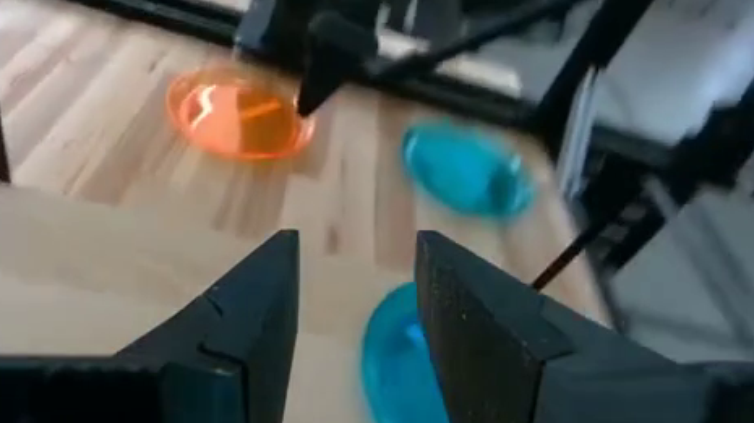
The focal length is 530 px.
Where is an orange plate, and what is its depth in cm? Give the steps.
Position in the image: (232, 107)
Edge pixels: (169, 90), (309, 137)
Apparent size = sqrt((309 - 169)^2 + (137 - 90)^2) = 148 px
Real size ≈ 16.5 cm
Distance = focal length * real size / apparent size = 530 * 16.5 / 148 = 59.1 cm
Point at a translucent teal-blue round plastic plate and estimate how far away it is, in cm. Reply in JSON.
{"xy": [401, 388], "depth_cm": 33.0}
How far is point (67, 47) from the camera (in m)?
0.599
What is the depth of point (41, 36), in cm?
60.2
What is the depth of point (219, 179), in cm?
50.1
